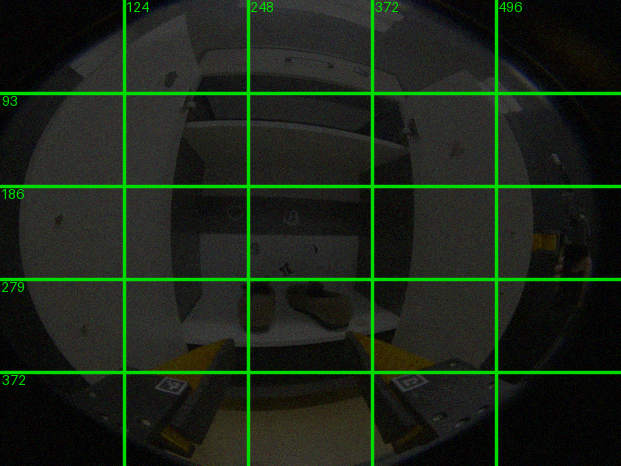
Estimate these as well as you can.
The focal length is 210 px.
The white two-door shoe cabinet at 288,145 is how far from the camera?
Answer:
Approx. 0.431 metres
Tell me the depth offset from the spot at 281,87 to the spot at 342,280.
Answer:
Approx. 0.319 metres
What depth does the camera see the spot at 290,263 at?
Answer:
Approx. 0.643 metres
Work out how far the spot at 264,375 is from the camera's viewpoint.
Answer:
Approx. 0.469 metres
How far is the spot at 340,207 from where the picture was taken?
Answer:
Approx. 0.683 metres
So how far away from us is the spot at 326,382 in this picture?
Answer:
Approx. 0.472 metres
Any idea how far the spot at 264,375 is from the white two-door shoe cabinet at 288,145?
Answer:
Approx. 0.718 metres
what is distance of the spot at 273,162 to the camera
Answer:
Approx. 0.561 metres
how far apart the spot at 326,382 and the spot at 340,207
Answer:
Approx. 0.645 metres
